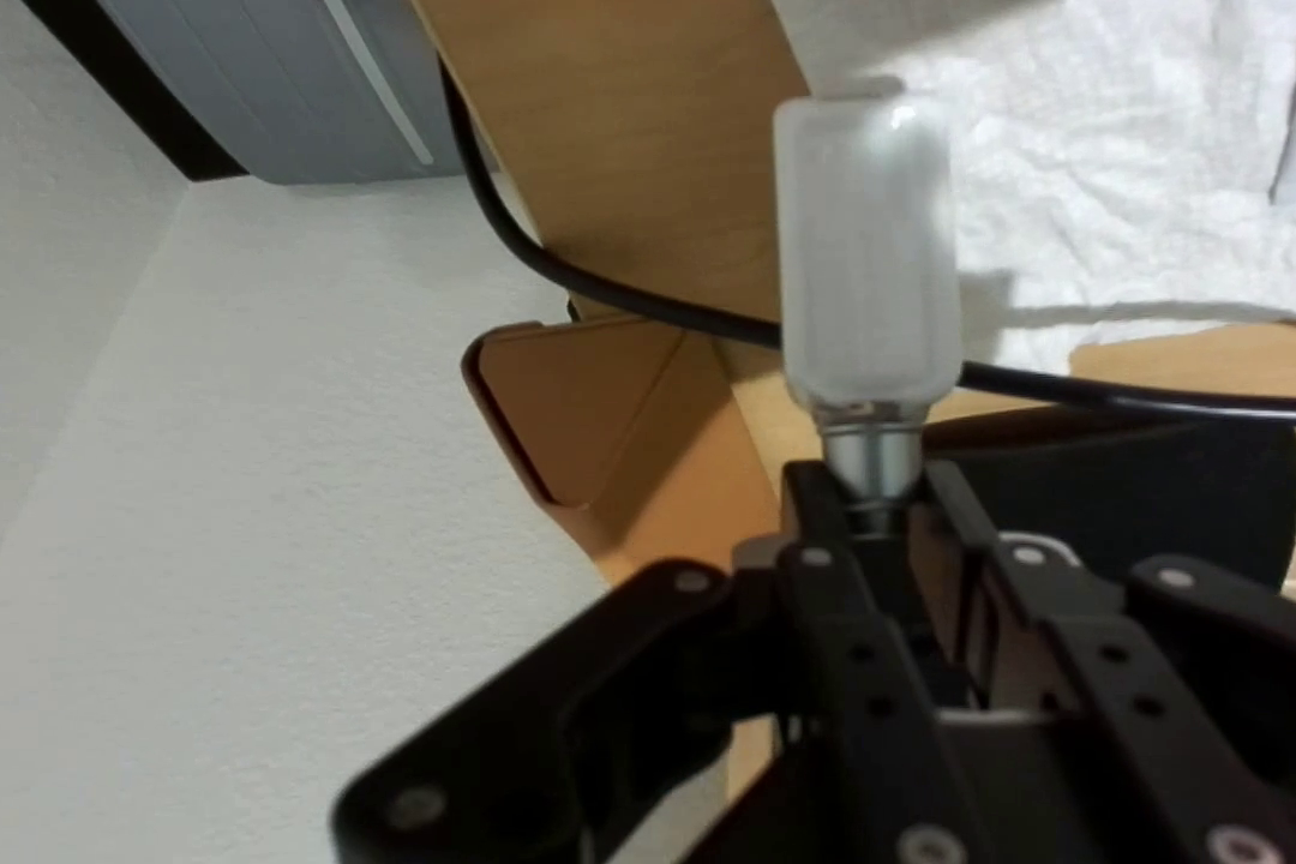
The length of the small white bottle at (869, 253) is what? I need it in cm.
It measures roughly 7.1 cm.
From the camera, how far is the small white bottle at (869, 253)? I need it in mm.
Roughly 151 mm.
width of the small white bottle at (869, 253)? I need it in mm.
31 mm or so.
